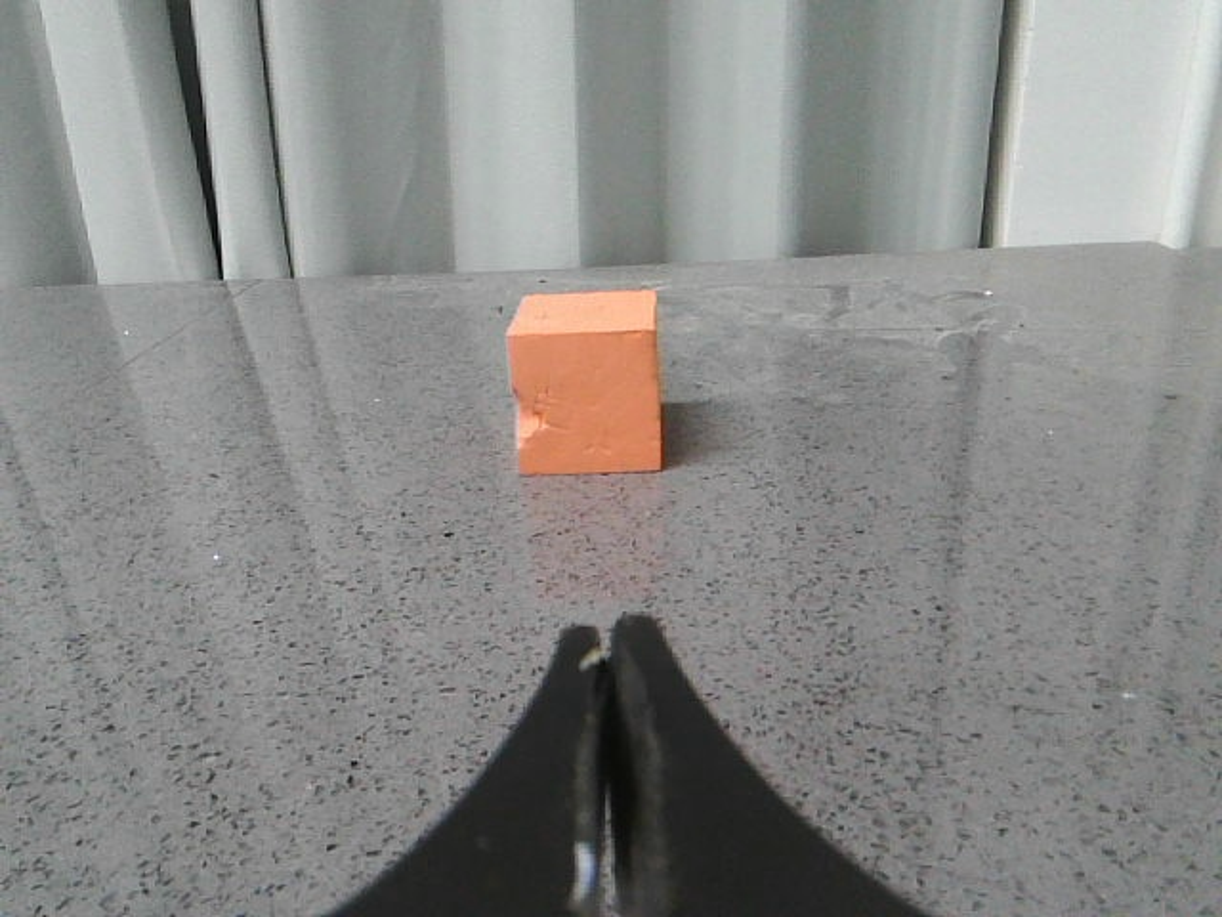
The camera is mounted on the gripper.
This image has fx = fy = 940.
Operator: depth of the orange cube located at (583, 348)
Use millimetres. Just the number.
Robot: 365
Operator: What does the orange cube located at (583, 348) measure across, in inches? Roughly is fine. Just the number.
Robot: 2
